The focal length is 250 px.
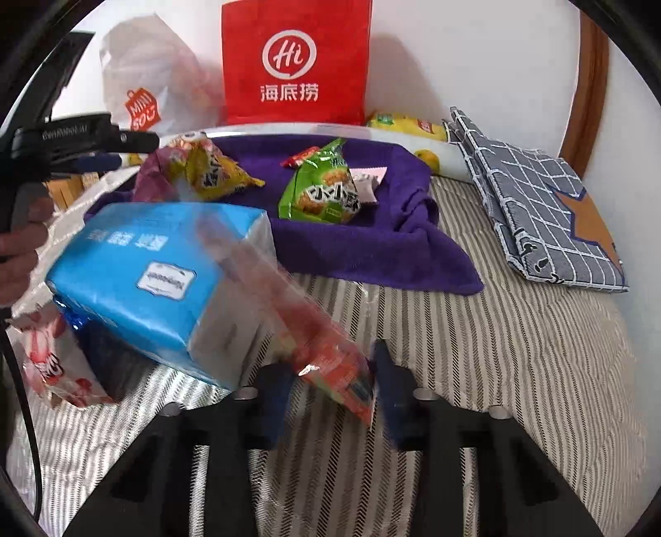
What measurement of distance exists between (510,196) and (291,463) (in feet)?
0.900

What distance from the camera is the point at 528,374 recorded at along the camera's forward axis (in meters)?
0.125

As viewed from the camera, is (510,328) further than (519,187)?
No

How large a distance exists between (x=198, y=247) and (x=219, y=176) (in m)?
0.141

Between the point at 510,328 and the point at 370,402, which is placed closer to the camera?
the point at 370,402

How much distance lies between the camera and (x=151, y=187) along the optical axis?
0.580ft

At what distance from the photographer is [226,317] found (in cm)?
10.1

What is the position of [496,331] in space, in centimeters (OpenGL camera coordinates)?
(11.1, -3.4, -14.8)

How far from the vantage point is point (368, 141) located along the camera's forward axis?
0.925 ft

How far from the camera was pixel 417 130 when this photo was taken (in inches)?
13.28

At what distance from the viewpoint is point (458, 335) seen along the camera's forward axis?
5.72 inches

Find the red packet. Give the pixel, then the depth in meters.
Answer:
(331,351), 0.099 meters

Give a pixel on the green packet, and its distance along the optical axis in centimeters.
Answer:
[322, 190], 16.8 centimeters

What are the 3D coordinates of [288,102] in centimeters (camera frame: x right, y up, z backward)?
(-7.2, 27.1, -31.1)

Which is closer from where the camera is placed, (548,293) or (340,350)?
(340,350)

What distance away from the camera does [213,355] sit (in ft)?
0.300

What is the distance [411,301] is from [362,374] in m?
0.077

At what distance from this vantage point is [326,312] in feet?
0.504

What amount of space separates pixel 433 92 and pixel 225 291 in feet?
1.631

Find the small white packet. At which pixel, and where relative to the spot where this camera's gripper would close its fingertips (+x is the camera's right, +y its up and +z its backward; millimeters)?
(368, 182), offset (29, 127, -91)
